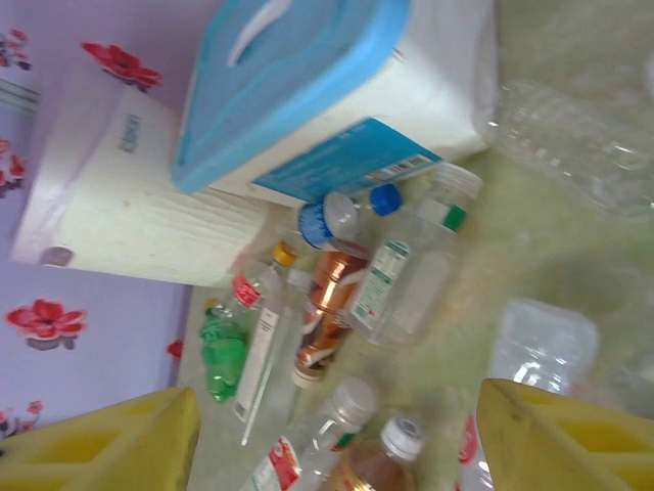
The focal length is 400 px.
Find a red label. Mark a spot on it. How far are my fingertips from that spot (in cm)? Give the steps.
Where the fingertips would meet: pixel (337, 402), depth ~ 9.3 cm
Red label: pixel (246, 294), depth ~ 51.4 cm
Ahead = object depth - fingertip depth = 51.4 - 9.3 = 42.1 cm
Right of the fingertips ~ -10.9 cm
Down from the fingertips ~ 2.5 cm
Straight-line distance = sqrt(ahead**2 + right**2 + down**2) = sqrt(42.1**2 + (-10.9)**2 + 2.5**2) = 43.6 cm
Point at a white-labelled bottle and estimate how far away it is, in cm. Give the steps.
Position in the image: (412, 266)
Opposite edges: (374, 342), (459, 168)
Span in the image = sqrt((459 - 374)**2 + (342 - 168)**2) = 194 px
True span ~ 15.9 cm
Depth = focal length * true span / span in the image = 400 * 15.9 / 194 = 32.8 cm
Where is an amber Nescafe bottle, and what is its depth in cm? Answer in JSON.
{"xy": [373, 465], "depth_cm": 30.5}
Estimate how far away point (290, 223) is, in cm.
46.9
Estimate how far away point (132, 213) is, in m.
0.449
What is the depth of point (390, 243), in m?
0.337
